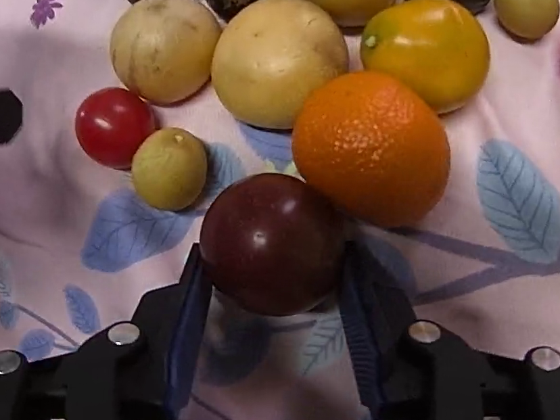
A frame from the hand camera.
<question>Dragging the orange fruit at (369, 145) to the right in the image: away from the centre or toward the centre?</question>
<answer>away from the centre</answer>
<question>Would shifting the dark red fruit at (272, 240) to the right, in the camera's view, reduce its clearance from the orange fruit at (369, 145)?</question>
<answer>yes</answer>
